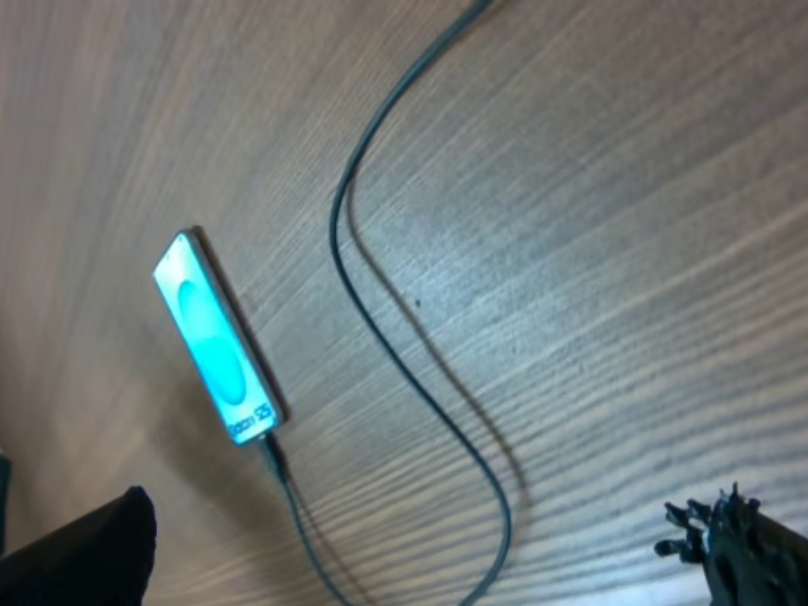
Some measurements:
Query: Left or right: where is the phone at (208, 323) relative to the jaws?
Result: Left.
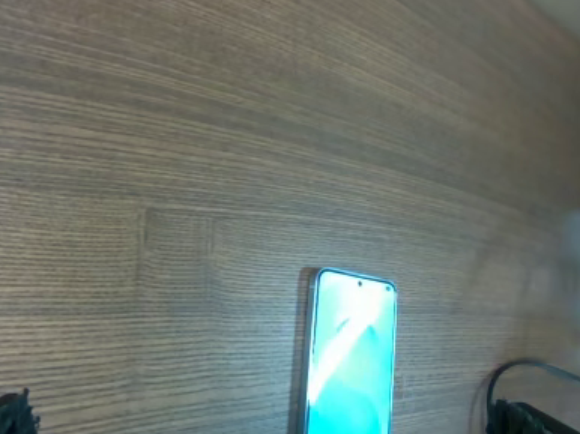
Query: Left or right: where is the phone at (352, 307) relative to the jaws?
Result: Right.
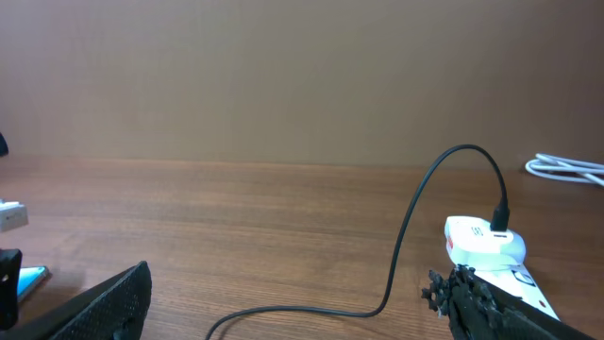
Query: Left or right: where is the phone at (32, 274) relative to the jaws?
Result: Left.
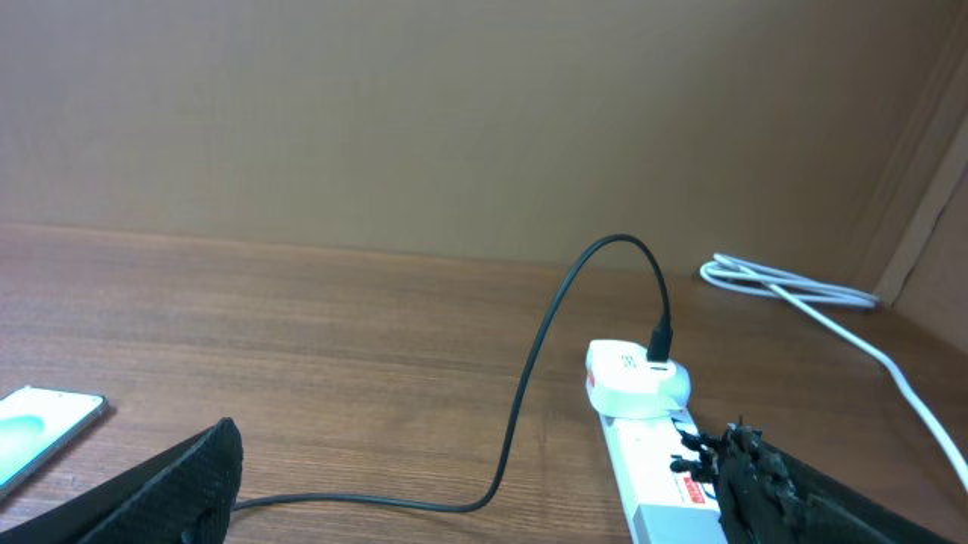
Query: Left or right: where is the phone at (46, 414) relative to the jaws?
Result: Left.
